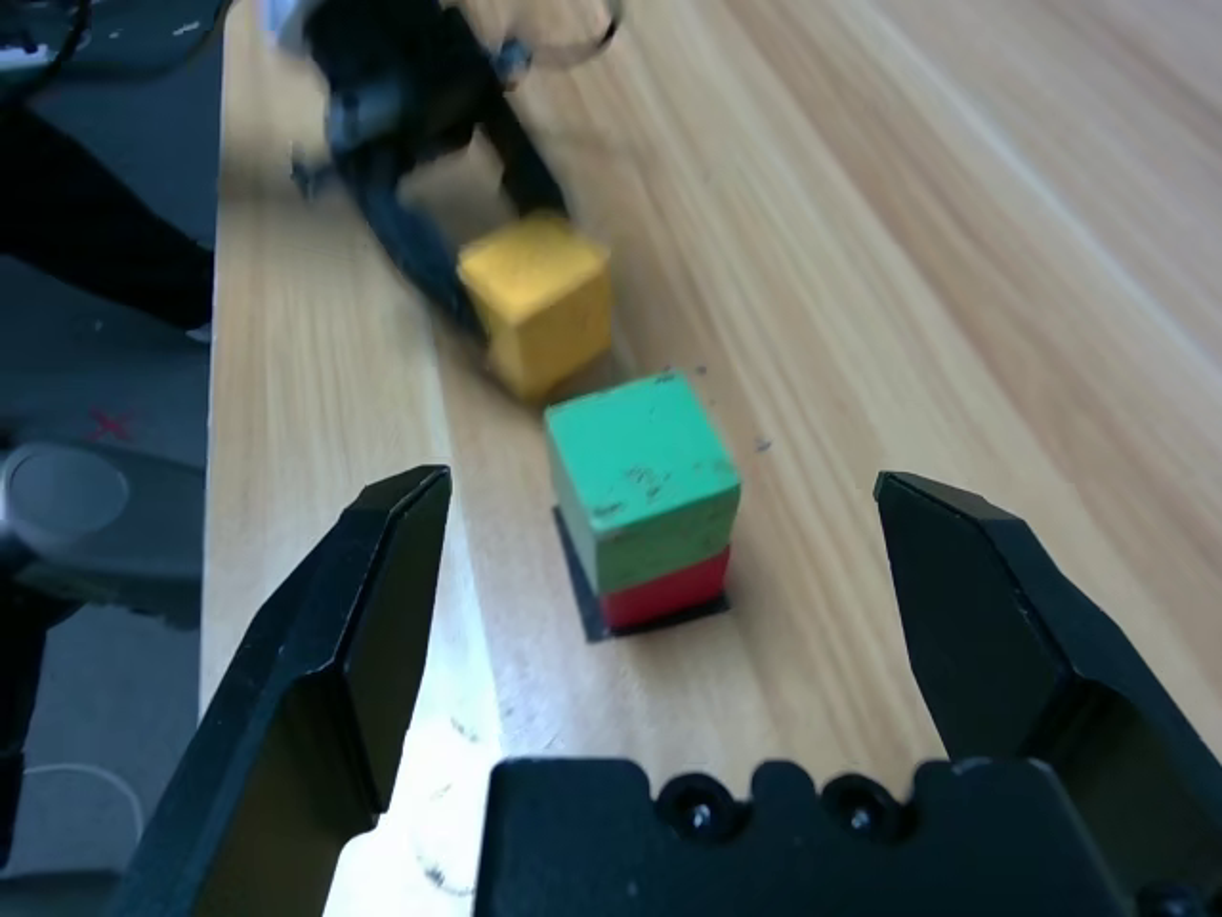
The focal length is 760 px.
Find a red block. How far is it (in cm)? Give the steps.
Position in the image: (673, 593)
Endpoints: (604, 618), (727, 570)
Size in pixels = sqrt((727 - 604)^2 + (618 - 570)^2) = 132 px
True size ≈ 4.2 cm
Depth = focal length * true size / size in pixels = 760 * 4.2 / 132 = 24.2 cm
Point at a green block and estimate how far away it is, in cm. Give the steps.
Position in the image: (646, 482)
Endpoints: (615, 390), (675, 570)
Size in pixels = sqrt((675 - 615)^2 + (570 - 390)^2) = 190 px
True size ≈ 5.5 cm
Depth = focal length * true size / size in pixels = 760 * 5.5 / 190 = 22.0 cm
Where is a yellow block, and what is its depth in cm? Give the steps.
Position in the image: (537, 277)
Endpoints: (518, 222), (572, 371)
Size in pixels = sqrt((572 - 518)^2 + (371 - 222)^2) = 158 px
True size ≈ 5.9 cm
Depth = focal length * true size / size in pixels = 760 * 5.9 / 158 = 28.4 cm
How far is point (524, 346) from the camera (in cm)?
27.1
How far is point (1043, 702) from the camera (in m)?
0.082
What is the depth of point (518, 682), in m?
0.239
